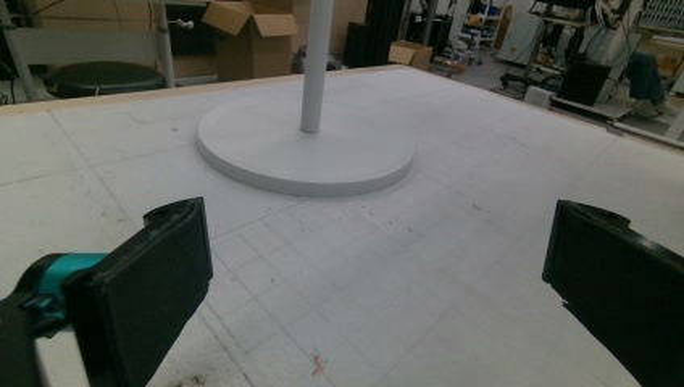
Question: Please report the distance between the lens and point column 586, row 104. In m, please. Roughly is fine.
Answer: Approximately 2.93 m

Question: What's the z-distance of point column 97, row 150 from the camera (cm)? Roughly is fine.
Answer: Approximately 28 cm

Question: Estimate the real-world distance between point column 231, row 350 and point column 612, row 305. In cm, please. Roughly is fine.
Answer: Approximately 14 cm

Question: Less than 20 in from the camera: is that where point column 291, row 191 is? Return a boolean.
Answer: True

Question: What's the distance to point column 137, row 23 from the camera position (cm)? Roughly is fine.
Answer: Approximately 196 cm

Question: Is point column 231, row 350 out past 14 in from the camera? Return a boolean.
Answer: False

